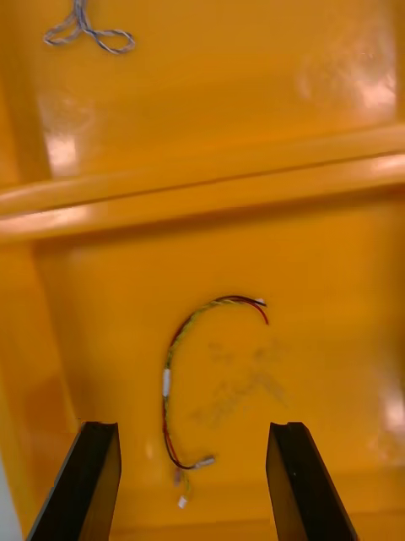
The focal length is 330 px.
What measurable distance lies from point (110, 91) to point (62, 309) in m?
0.17

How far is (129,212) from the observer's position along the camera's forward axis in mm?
181

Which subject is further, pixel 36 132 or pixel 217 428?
pixel 217 428

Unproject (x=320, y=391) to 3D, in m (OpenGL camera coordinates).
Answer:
(0.098, -0.095, -0.260)

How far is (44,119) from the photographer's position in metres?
0.24

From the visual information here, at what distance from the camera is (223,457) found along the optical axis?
27.5 centimetres

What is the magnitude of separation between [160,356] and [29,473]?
0.389 feet

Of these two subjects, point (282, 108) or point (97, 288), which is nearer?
point (282, 108)

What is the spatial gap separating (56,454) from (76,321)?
0.344 ft

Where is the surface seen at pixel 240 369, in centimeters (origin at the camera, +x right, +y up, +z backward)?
(3.5, -7.8, -26.1)

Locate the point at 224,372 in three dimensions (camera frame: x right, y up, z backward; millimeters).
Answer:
(23, -80, -262)

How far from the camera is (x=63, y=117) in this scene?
0.774 ft

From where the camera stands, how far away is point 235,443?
272mm

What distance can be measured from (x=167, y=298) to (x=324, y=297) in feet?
0.39

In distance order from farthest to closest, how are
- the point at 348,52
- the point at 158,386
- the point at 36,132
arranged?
the point at 158,386 > the point at 36,132 > the point at 348,52

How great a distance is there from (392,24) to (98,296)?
0.28 meters

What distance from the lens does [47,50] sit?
0.749ft

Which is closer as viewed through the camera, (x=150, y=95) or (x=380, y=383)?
(x=150, y=95)

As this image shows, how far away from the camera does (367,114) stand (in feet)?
0.74

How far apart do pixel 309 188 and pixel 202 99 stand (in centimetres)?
10.7

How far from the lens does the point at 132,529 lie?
294 mm

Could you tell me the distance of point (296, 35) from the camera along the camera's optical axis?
218 mm

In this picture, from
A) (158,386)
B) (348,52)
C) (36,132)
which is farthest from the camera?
(158,386)
